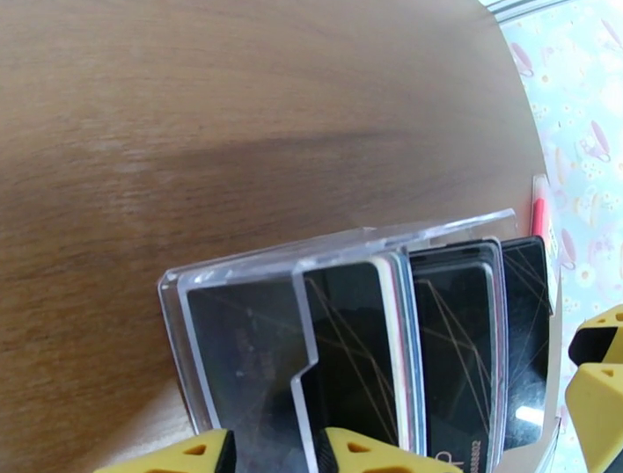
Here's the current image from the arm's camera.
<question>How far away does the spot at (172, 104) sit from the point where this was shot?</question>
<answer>It's roughly 0.113 m from the lens.</answer>
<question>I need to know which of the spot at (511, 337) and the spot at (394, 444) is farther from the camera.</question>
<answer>Looks like the spot at (511, 337).</answer>
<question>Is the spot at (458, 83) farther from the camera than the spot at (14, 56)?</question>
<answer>Yep</answer>
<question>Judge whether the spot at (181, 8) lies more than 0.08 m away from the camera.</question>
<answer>Yep</answer>
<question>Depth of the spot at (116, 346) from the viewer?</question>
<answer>Maybe 0.093 m.</answer>
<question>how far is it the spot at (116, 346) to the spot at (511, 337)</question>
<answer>Estimated: 0.131 m.</answer>
